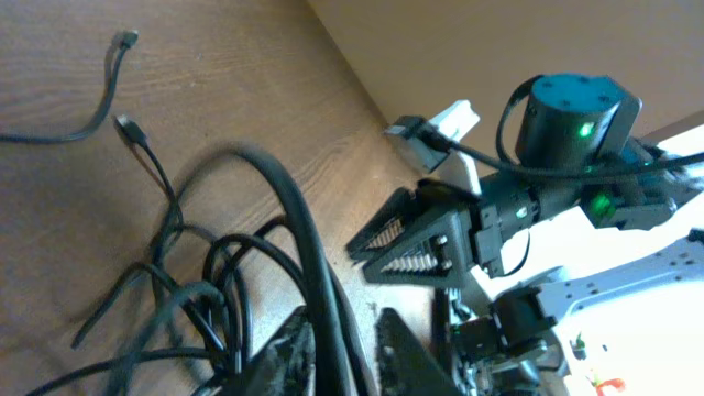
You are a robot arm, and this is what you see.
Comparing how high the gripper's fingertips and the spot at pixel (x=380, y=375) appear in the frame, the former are higher.
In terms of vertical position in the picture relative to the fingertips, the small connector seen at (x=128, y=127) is further up.
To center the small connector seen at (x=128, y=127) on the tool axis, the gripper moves 173 mm left and 2 mm up.
